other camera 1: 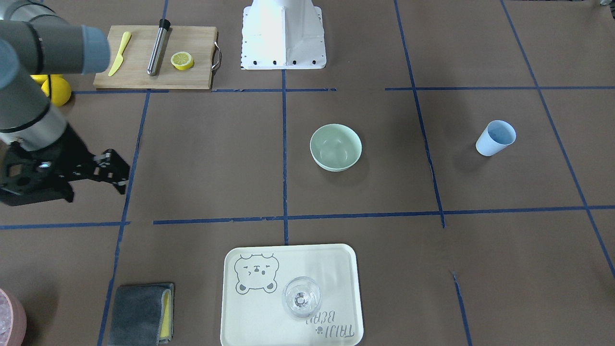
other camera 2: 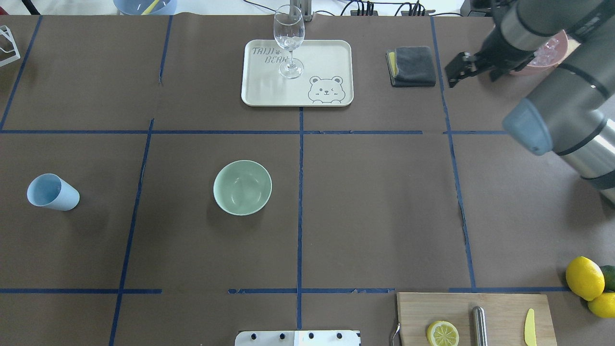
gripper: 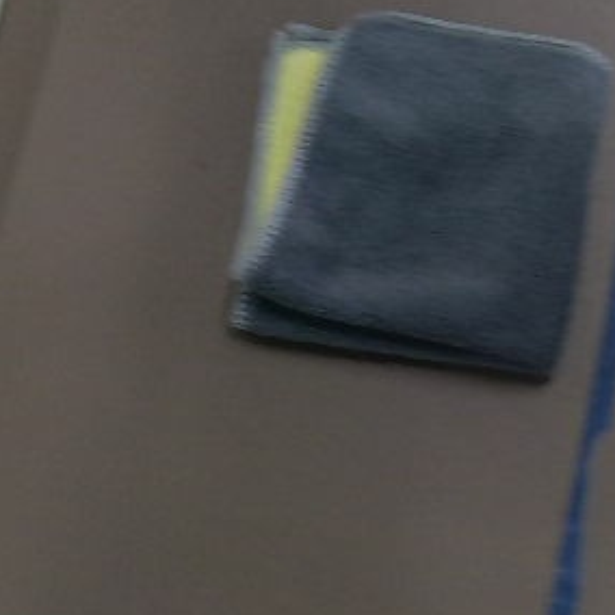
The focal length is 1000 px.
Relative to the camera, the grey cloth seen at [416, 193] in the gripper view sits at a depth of 36.7 cm.
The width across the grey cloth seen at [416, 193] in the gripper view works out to 12.6 cm.
